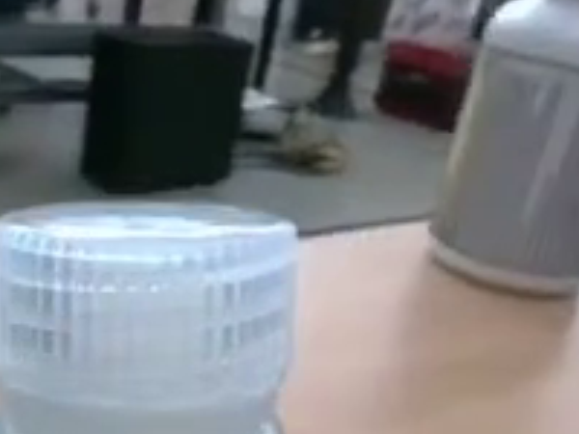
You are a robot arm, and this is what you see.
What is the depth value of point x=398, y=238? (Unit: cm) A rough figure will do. 43 centimeters.
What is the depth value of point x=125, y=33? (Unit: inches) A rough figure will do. 143 inches.
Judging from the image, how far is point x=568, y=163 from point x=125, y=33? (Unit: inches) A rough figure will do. 134 inches.
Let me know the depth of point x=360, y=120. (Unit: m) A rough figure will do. 5.42 meters.
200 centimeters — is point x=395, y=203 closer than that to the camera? No.
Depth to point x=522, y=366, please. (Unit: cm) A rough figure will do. 34 centimeters.
